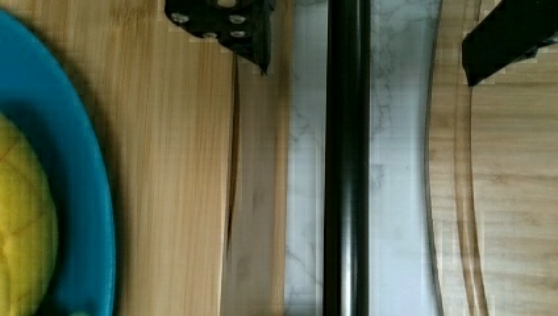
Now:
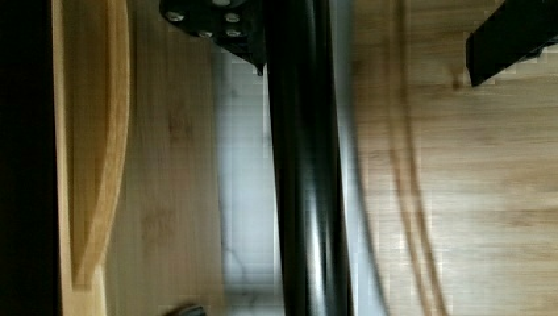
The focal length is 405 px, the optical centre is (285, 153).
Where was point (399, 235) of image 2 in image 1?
[459, 287]
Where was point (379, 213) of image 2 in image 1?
[445, 269]
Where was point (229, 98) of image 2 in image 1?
hidden
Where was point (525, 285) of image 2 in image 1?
out of view
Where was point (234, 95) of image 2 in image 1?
hidden
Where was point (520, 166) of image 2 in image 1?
out of view
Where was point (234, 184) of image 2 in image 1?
hidden
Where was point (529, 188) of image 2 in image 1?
out of view
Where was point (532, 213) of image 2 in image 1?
out of view
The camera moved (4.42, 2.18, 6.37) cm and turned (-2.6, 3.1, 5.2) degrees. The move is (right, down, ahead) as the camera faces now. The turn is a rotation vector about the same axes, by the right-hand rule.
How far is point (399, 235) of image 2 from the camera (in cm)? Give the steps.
Same point in image 1: (459, 287)
Lens distortion: small
Without the rotation = (459, 287) rotated by (2.6, -3.1, -5.2) degrees = (442, 250)
Disparity in x = 442 - 399 = 43 px
Pixels from centre = 442 - 285 = 157 px
Depth = (focal length * move right - pixels from centre * move ahead) / disparity = (405 * 4.42 - 157 * 6.37) / 43 = (1790.1 - 1000.09) / 43 = 790.01 / 43 = 18.4 cm
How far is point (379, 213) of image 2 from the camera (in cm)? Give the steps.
Same point in image 1: (445, 269)
Lens distortion: small
Without the rotation = (445, 269) rotated by (2.6, -3.1, -5.2) degrees = (427, 234)
Disparity in x = 427 - 379 = 48 px
Pixels from centre = 427 - 285 = 142 px
Depth = (focal length * move right - pixels from centre * move ahead) / disparity = (405 * 4.42 - 142 * 6.37) / 48 = (1790.1 - 904.54) / 48 = 885.56 / 48 = 18.4 cm
